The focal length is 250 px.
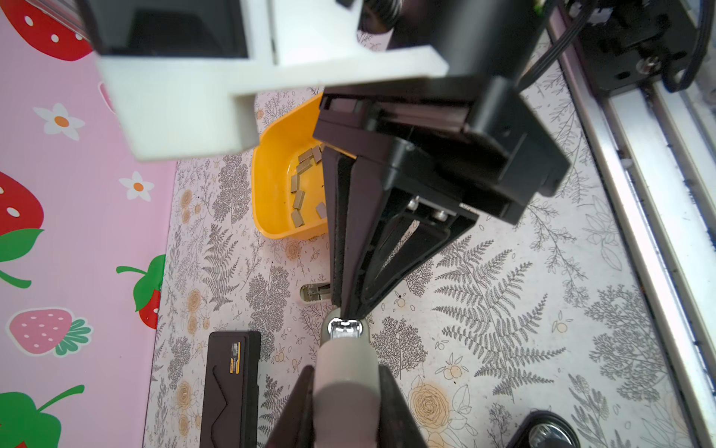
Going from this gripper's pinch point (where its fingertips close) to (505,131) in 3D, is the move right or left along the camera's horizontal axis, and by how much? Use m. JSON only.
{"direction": "right", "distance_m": 0.043}

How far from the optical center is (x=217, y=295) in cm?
44.1

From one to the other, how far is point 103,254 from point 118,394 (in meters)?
0.249

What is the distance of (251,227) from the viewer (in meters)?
0.435

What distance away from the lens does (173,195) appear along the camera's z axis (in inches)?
22.89

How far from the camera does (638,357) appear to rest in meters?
0.196

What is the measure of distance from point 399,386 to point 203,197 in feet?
1.614

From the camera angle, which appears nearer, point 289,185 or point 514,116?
point 514,116

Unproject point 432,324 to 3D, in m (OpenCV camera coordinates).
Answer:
(0.091, 0.090, 0.269)

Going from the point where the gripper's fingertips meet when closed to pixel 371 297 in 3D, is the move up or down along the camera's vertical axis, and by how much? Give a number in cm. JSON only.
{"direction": "up", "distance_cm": 2.1}

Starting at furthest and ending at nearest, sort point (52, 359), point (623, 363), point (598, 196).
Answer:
point (52, 359), point (598, 196), point (623, 363)

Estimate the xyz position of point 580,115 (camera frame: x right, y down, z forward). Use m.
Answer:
(0.230, -0.110, 0.247)

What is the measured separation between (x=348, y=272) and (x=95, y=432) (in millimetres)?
620

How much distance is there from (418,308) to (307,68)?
260mm

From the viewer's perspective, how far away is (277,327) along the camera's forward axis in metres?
0.365

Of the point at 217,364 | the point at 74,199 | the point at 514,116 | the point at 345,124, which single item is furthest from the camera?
the point at 74,199

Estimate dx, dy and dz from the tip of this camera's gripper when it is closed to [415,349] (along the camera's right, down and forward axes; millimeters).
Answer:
(75, 66, 178)

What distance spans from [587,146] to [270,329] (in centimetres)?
42.3

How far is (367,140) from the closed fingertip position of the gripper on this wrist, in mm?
84

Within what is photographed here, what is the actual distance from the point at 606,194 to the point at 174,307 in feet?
2.149

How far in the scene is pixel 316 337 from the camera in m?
0.332

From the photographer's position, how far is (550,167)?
0.085m

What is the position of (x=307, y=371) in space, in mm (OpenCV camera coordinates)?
(-14, 45, 89)

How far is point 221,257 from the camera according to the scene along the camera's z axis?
0.456 m

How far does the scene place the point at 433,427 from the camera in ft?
0.820

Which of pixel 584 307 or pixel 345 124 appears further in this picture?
pixel 584 307
